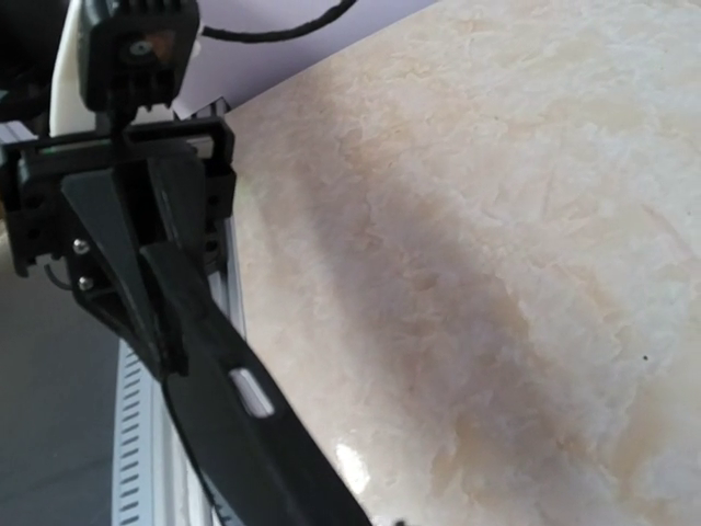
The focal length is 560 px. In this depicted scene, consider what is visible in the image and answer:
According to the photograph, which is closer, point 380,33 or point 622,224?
point 622,224

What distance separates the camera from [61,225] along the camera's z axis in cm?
20.1

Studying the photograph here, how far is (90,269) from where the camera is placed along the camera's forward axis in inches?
8.30

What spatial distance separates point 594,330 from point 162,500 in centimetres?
30.2

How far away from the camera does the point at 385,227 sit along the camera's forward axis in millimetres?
433

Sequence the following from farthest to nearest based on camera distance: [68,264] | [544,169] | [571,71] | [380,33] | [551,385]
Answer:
[380,33]
[571,71]
[544,169]
[551,385]
[68,264]

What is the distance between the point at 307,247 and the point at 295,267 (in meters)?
0.021

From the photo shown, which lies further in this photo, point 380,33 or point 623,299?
point 380,33

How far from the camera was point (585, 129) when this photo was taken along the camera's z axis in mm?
404

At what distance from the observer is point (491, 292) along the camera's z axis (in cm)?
35.5

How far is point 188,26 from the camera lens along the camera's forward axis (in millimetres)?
161

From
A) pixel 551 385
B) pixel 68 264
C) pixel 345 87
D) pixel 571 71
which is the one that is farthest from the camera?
pixel 345 87

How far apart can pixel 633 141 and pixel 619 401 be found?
0.662 ft

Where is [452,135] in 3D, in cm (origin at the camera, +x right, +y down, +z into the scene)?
(9.2, -10.9, 46.5)

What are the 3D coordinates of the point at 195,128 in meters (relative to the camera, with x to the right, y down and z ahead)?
(-0.065, -0.058, 0.234)

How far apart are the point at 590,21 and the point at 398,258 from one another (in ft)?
1.020

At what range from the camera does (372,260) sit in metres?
0.418

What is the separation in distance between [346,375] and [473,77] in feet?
1.020

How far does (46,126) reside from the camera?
9.41 inches

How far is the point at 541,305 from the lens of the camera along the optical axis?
333 mm

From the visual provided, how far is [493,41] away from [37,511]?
23.56 inches

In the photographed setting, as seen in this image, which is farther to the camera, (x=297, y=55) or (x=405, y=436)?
(x=297, y=55)

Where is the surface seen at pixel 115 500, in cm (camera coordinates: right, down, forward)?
(-16.9, 17.4, 37.6)
